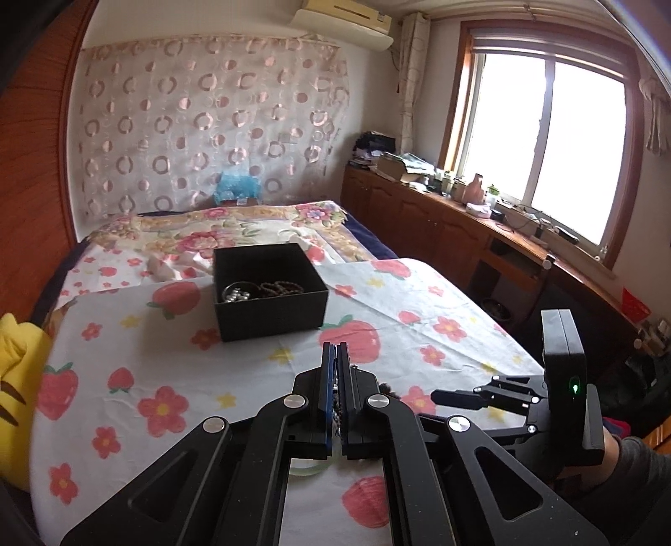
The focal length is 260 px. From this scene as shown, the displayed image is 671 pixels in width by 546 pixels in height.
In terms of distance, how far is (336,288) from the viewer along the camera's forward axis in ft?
1.325

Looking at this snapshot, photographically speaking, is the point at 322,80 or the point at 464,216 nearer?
the point at 464,216

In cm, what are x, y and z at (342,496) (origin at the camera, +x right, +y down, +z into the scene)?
(0.6, 16.9, 15.6)

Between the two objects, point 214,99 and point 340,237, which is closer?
point 340,237

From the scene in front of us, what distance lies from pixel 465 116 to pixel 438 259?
4.179 feet

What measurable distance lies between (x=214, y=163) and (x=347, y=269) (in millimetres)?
1846

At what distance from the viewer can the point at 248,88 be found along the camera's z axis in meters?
1.473

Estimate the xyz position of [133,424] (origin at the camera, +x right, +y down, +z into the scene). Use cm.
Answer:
(-18.8, 12.9, 15.8)

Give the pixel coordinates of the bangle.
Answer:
[308,470]

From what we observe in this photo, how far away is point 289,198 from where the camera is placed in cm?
215.2

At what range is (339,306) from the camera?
36.8 centimetres

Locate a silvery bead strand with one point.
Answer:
(238, 294)

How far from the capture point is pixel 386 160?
1.797m

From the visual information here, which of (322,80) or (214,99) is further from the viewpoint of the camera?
(322,80)

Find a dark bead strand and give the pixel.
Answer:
[283,289]

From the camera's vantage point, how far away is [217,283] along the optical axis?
0.970 ft

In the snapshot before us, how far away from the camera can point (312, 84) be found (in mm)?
1644

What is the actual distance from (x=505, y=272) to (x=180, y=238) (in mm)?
1628

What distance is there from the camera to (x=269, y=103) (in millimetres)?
1621

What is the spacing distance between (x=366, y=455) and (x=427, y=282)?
1.456 ft
